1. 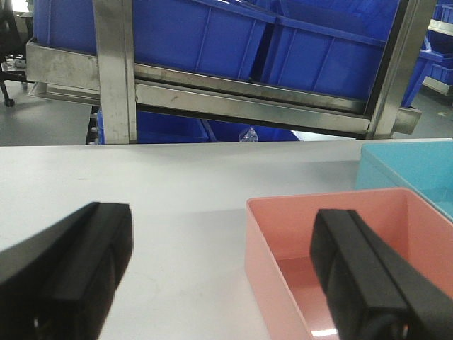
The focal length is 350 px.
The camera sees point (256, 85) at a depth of 30.2 in.
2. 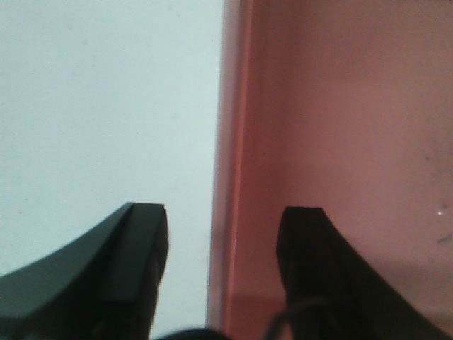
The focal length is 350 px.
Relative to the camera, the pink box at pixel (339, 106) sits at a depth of 8.1 in.
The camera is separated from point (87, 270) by 2.9 in.
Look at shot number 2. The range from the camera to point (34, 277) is 2.8 in.
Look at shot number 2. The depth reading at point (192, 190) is 9.0 in.
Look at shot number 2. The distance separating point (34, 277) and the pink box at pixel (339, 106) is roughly 7.1 in.
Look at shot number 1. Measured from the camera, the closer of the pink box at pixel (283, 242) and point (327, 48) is the pink box at pixel (283, 242).
